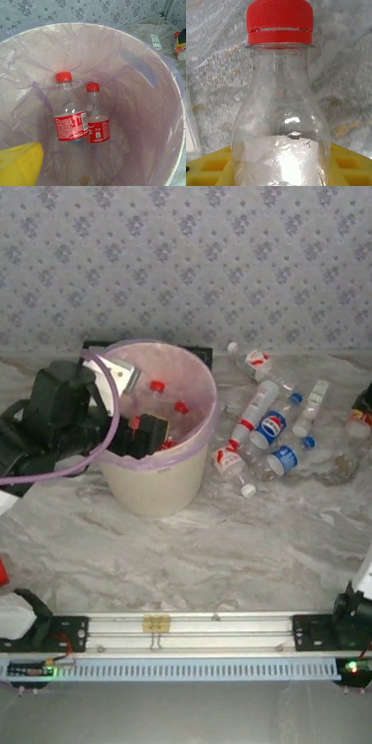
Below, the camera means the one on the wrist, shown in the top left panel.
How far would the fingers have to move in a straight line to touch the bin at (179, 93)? about 12.5 cm
